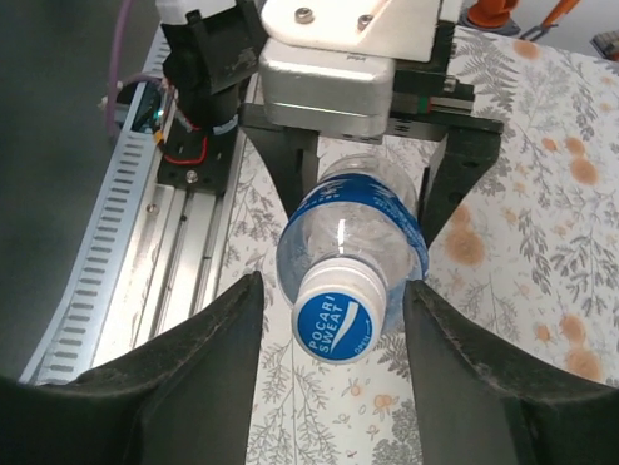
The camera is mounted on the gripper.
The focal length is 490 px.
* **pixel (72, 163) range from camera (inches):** 20
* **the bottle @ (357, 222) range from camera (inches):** 7
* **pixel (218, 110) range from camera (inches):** 20
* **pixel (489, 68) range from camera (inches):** 27
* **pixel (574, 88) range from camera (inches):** 27
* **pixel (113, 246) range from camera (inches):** 19
